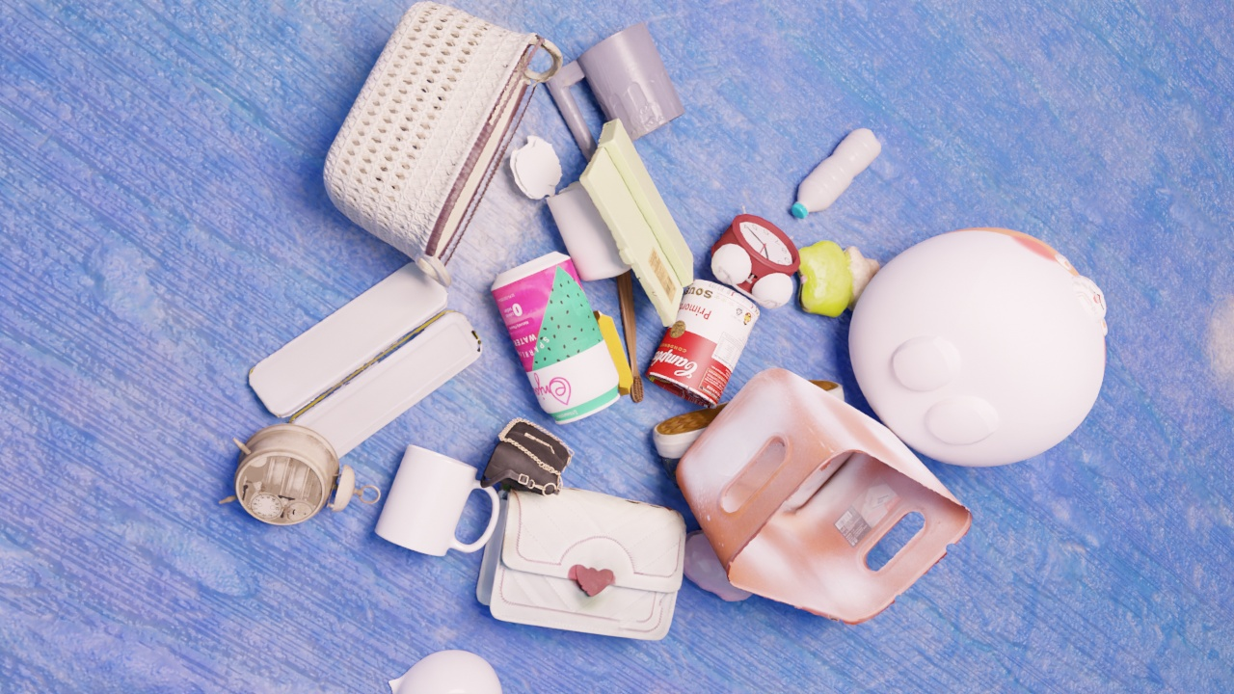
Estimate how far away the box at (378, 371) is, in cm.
88.7
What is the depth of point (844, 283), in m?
1.034
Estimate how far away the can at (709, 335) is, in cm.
97.4
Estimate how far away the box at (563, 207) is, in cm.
92.9
